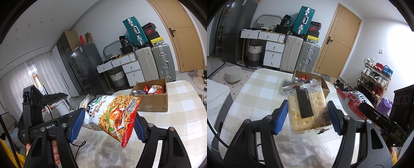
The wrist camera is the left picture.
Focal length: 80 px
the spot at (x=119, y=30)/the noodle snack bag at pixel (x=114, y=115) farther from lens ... the spot at (x=119, y=30)
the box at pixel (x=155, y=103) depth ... 1 foot
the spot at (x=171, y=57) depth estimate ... 3 feet
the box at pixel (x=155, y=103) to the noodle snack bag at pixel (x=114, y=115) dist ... 1 foot
